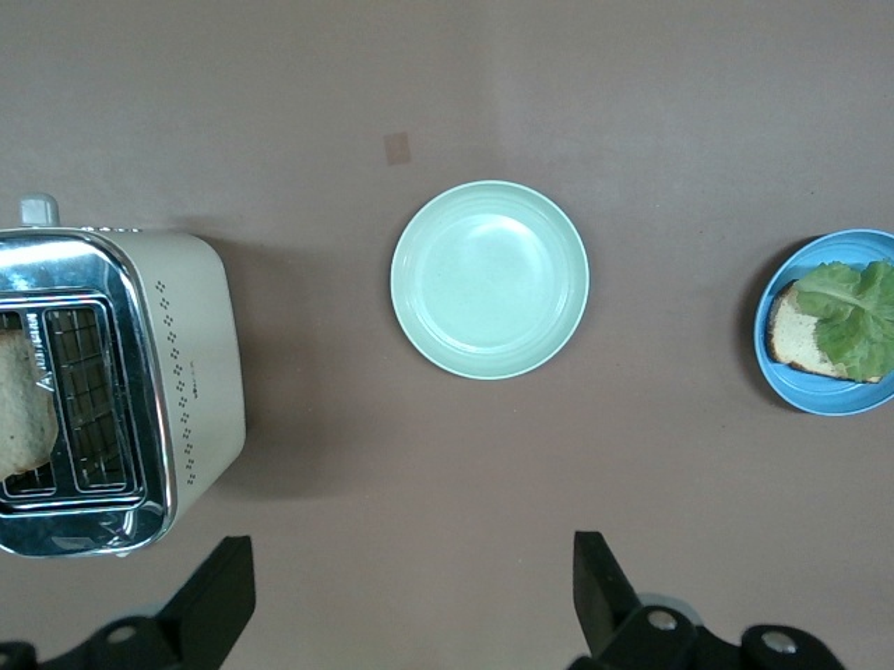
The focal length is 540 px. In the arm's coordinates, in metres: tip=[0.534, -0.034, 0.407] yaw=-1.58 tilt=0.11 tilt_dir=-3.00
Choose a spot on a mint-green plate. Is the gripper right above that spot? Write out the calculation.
Mint-green plate: pixel (489, 268)
Where the gripper would land: (435, 325)
Error right in the picture ≈ 0.057 m
Error up in the picture ≈ 0.058 m
Picture right, in the arm's axes = (cos(yaw), sin(yaw)) = (cos(-1.58), sin(-1.58)) = (-0.009, -1.000)
Picture up, in the arm's axes = (-sin(yaw), cos(yaw)) = (1.000, -0.009)
Move = error right × picture right + error up × picture up = 0.057 × (-0.009, -1.000) + 0.058 × (1.000, -0.009) = (0.057, -0.058) m
New position = tip + move = (0.534, -0.034) + (0.057, -0.058) = (0.591, -0.092) m
Distance to move = √(0.057² + (-0.058)²) = 0.081 m
Lined up (within 0.02 m)? 0.081 ≥ 0.02, so no
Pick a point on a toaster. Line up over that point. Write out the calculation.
Toaster: pixel (122, 310)
Where the gripper would land: (435, 325)
Error right in the picture ≈ -0.217 m
Error up in the picture ≈ 0.045 m
Picture right, in the arm's axes = (cos(yaw), sin(yaw)) = (cos(-1.58), sin(-1.58)) = (-0.009, -1.000)
Picture up, in the arm's axes = (-sin(yaw), cos(yaw)) = (1.000, -0.009)
Move = error right × picture right + error up × picture up = -0.217 × (-0.009, -1.000) + 0.045 × (1.000, -0.009) = (0.047, 0.217) m
New position = tip + move = (0.534, -0.034) + (0.047, 0.217) = (0.581, 0.183) m
Distance to move = √(0.047² + 0.217²) = 0.222 m
Already lined up (within 0.02 m)? 0.222 ≥ 0.02, so no
